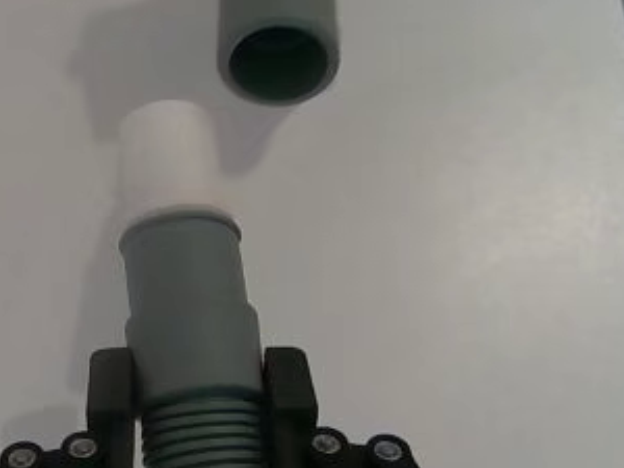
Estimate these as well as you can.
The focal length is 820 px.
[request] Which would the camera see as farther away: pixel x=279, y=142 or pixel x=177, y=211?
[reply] pixel x=279, y=142
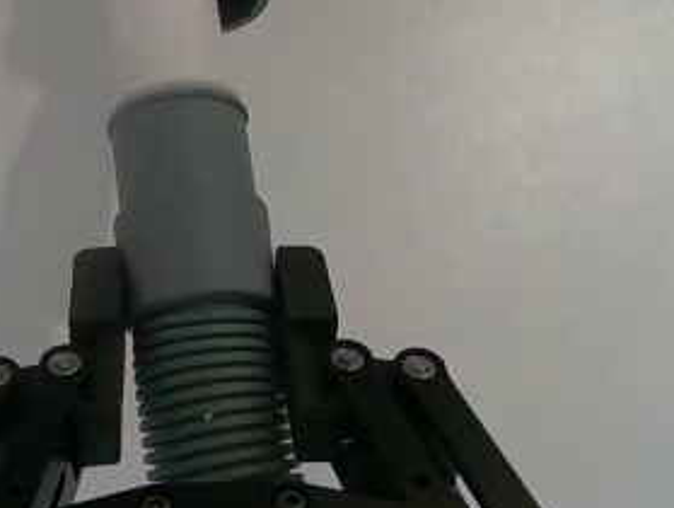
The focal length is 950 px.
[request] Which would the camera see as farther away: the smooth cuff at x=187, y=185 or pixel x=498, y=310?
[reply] pixel x=498, y=310
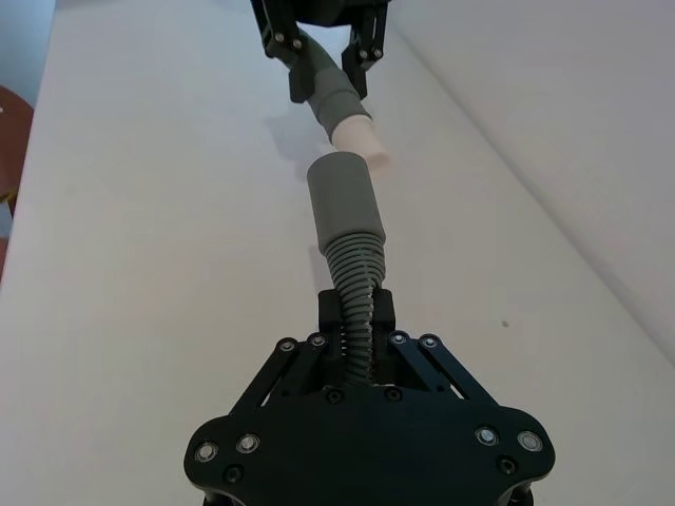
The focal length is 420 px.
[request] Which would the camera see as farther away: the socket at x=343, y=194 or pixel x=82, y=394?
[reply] pixel x=82, y=394
